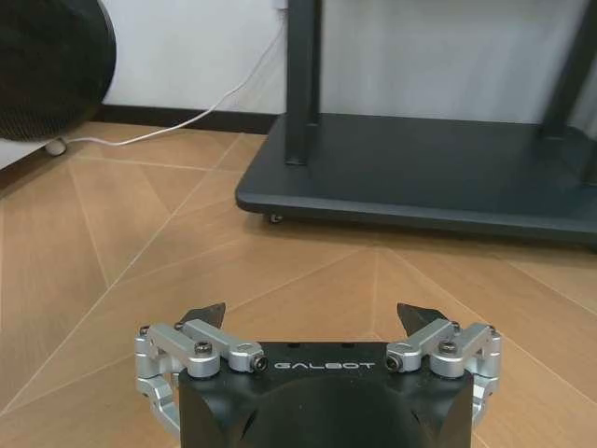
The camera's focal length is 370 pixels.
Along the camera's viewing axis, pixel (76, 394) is 42.4 cm out.
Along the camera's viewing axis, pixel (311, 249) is 63.3 cm out.
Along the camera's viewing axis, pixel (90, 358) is 46.3 cm out.
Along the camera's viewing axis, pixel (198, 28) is 92.1 cm out.
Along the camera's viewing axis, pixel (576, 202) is 57.7 cm out.
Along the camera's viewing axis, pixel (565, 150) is 73.3 cm out.
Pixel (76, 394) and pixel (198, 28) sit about 86.1 cm from each other.
